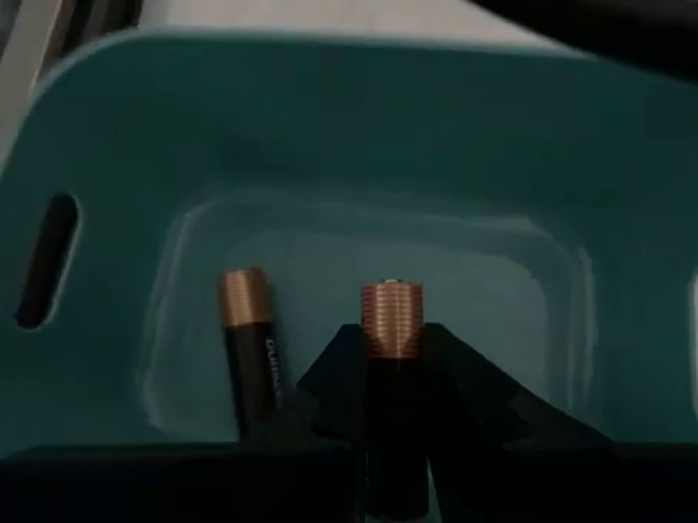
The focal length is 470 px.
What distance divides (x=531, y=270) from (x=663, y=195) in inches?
1.60

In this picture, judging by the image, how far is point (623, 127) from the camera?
4.19 inches

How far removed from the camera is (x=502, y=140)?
120 mm

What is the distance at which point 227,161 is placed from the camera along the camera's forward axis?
0.15 meters

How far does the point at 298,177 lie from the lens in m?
0.15

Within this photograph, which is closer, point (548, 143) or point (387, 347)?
point (387, 347)

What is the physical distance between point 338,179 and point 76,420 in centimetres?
9.8

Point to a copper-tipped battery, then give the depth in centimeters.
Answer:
[390, 323], 9.6 centimeters

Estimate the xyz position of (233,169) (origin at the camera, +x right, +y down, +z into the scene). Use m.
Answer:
(-0.037, -0.029, 0.150)

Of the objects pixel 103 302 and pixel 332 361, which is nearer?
pixel 332 361

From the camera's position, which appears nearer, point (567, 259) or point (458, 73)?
point (458, 73)

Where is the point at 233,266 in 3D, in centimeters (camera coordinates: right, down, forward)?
(-3.7, 0.2, 14.9)

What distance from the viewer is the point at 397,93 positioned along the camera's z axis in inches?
4.41

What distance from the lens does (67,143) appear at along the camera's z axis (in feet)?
0.37

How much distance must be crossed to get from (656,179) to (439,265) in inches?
2.34

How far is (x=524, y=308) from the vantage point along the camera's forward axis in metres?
0.14

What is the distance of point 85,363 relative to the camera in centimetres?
12.5

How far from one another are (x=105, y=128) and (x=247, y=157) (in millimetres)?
41
